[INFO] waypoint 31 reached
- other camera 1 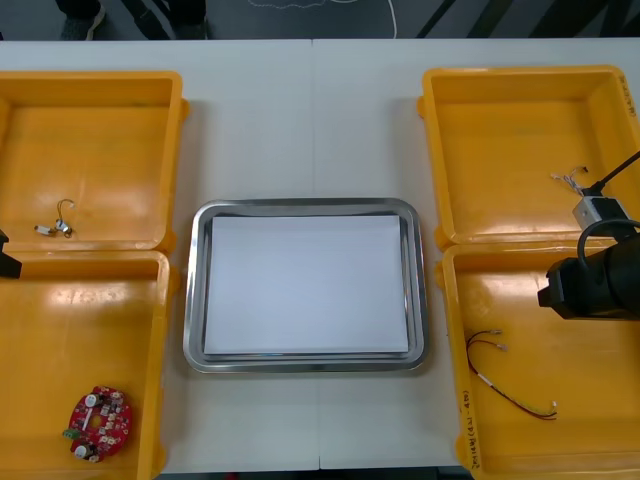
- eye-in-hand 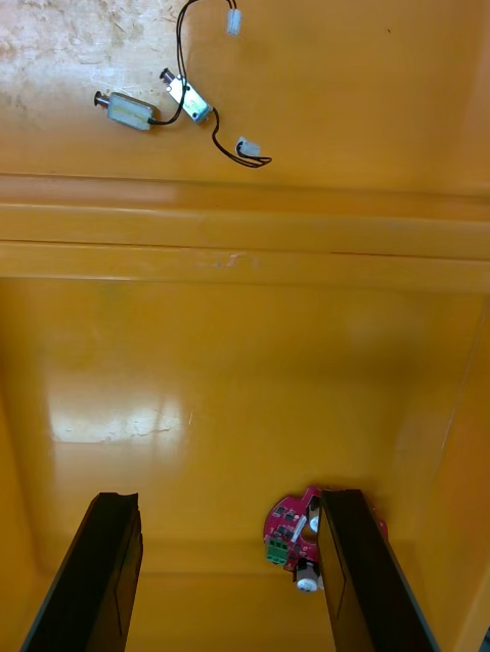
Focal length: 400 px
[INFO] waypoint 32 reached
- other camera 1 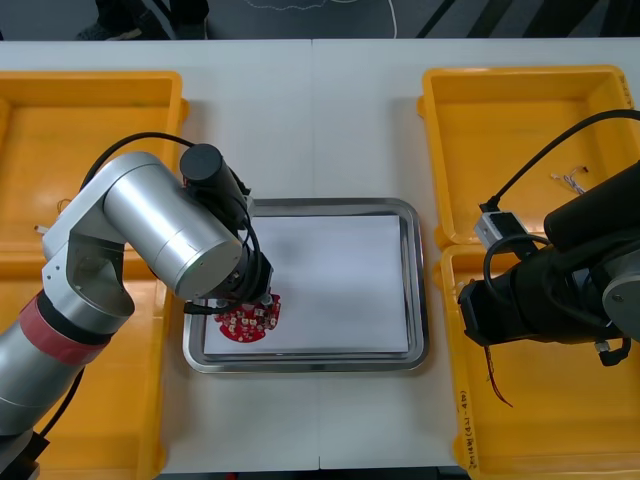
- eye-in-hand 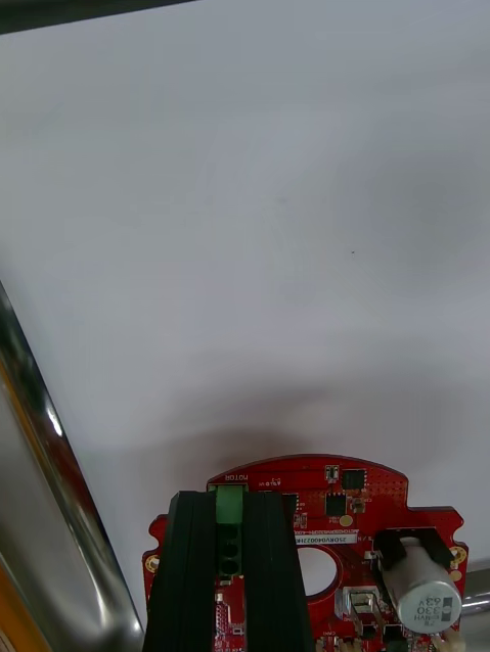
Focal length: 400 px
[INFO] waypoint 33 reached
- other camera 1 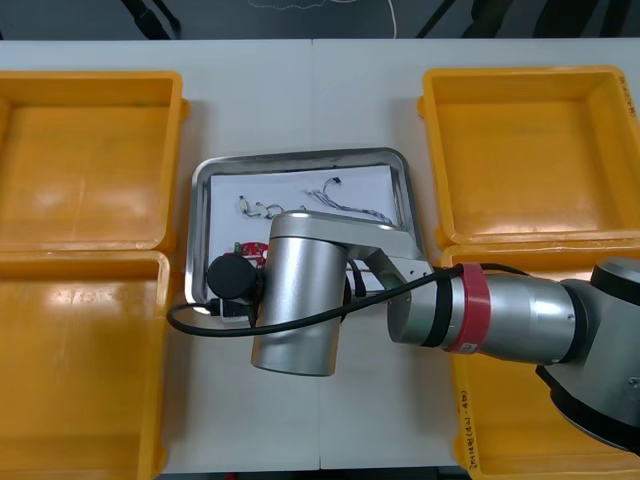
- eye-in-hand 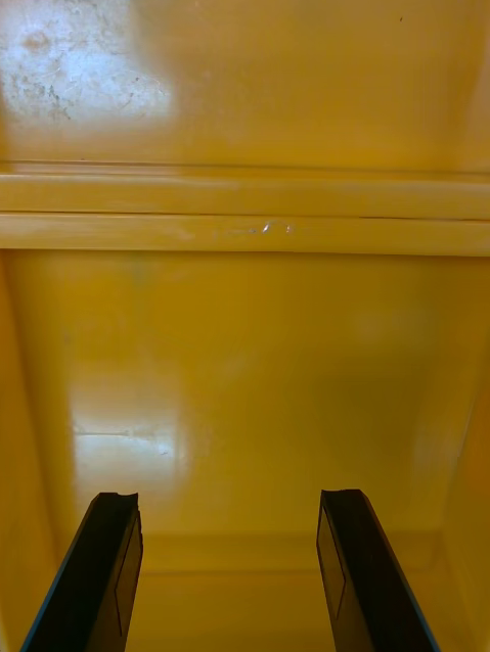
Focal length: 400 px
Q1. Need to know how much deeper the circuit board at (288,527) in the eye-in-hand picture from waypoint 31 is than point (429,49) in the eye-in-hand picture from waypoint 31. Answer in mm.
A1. 116 mm

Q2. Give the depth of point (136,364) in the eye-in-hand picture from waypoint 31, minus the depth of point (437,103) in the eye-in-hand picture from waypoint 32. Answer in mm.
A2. 152 mm

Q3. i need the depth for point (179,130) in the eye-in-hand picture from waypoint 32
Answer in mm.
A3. 95 mm

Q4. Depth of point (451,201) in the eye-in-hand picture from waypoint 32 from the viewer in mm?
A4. 109 mm

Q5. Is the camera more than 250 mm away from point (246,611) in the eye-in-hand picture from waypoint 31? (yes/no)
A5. yes

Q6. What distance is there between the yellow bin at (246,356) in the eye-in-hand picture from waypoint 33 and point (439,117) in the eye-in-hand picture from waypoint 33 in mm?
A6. 173 mm

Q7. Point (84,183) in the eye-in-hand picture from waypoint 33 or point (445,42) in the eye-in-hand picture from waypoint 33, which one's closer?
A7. point (84,183) in the eye-in-hand picture from waypoint 33

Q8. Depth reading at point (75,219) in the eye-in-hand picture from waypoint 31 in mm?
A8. 151 mm

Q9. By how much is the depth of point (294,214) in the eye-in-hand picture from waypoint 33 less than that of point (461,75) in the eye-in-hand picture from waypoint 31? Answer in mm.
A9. 28 mm

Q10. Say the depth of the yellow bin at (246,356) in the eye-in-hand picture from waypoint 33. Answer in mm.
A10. 258 mm

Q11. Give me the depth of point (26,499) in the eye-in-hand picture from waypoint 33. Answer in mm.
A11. 267 mm

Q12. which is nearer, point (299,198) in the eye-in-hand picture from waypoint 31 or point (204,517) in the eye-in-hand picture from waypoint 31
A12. point (299,198) in the eye-in-hand picture from waypoint 31

